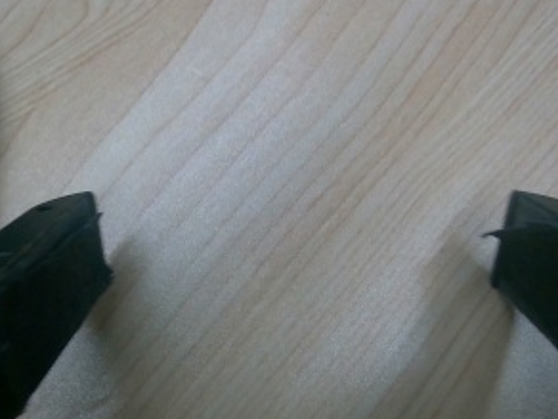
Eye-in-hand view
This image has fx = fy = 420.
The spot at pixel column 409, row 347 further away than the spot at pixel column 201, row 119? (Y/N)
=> N
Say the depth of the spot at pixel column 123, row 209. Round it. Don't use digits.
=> Ten centimetres
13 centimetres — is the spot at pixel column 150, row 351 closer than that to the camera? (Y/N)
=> Y
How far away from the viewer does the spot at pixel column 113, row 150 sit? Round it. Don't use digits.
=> Eleven centimetres
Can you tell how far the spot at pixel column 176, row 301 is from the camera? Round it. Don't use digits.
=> Nine centimetres
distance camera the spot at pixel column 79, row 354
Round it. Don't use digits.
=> Nine centimetres
